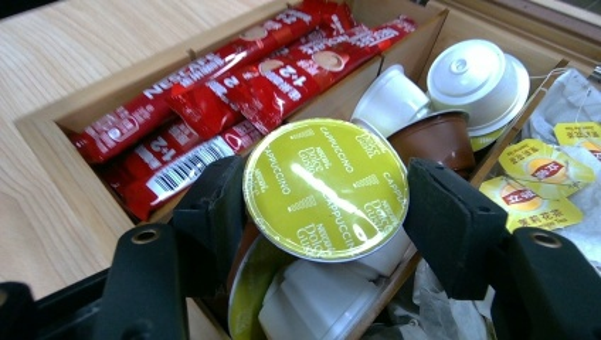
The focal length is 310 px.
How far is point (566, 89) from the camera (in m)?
0.157
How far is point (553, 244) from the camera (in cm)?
6.3
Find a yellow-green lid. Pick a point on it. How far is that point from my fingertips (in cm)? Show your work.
Where the fingertips would meet: at (324, 193), depth ≈ 11.2 cm
Yellow-green lid: at (326, 187), depth ≈ 8.6 cm
Ahead = object depth − fingertip depth = 8.6 − 11.2 = -2.6 cm
Right of the fingertips ≈ -0.1 cm
Down from the fingertips ≈ -0.4 cm
Distance = √(ahead² + right² + down²) = √((-2.6)² + (-0.1)² + (-0.4)²) = 2.6 cm
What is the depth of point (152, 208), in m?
0.102
